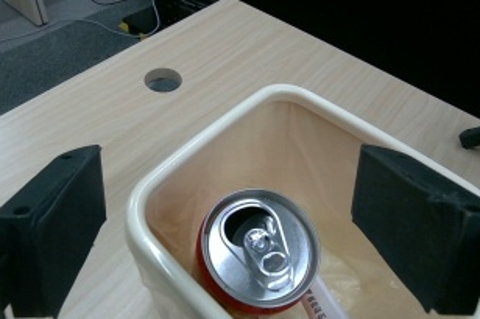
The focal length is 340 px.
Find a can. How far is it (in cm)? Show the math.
Position in the image: (257, 238)
Edges: (212, 209), (299, 296)
Span in the image = sqrt((299 - 212)**2 + (296 - 209)**2) = 123 px
Real span ~ 5.3 cm
Distance = focal length * real span / span in the image = 340 * 5.3 / 123 = 14.7 cm
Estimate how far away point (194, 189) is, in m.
0.211
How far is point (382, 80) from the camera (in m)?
0.492
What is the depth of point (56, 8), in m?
1.705
